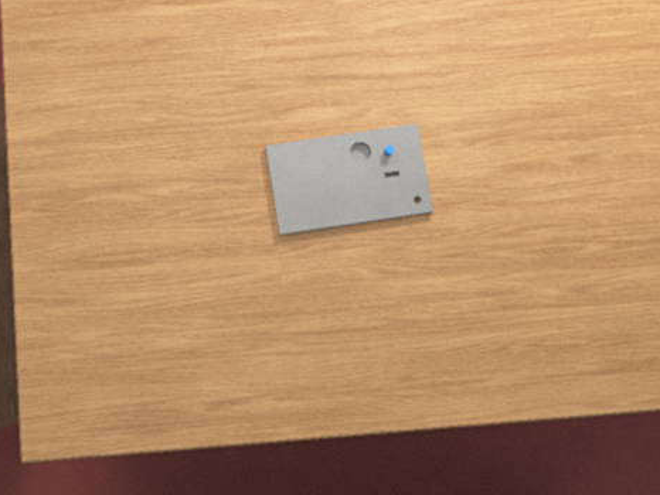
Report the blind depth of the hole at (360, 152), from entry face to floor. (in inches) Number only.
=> 0.3
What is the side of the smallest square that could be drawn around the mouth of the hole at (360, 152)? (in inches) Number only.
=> 0.8
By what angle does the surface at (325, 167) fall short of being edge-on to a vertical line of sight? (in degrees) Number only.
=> 90
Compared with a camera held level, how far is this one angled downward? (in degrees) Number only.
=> 81
